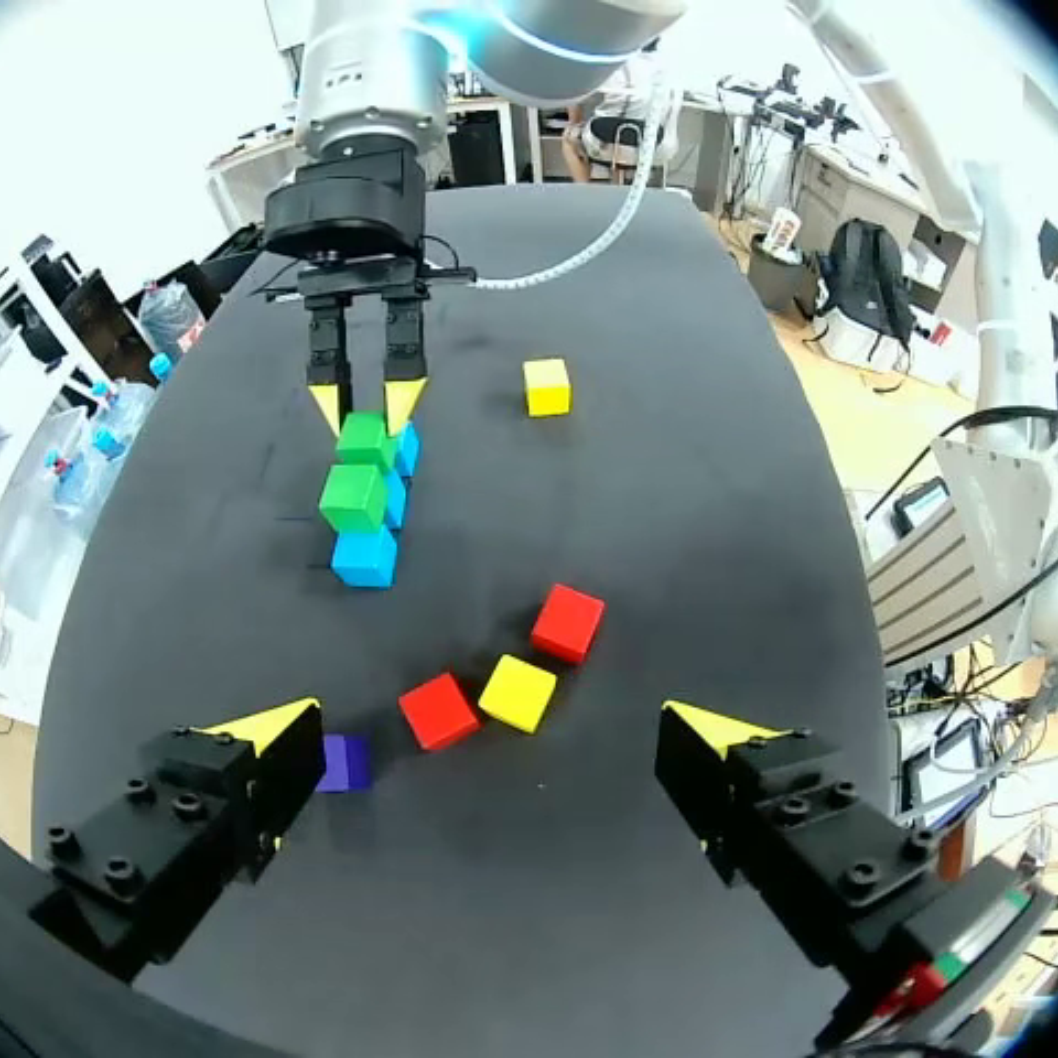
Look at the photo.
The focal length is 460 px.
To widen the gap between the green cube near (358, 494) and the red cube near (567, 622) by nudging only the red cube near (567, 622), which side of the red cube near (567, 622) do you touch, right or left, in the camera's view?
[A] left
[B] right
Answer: [A] left
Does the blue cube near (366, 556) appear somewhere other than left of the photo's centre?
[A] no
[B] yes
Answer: [A] no
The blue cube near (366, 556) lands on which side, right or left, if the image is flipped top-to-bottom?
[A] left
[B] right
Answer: [A] left
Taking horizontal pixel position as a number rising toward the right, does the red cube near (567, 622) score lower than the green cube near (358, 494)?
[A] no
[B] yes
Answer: [A] no
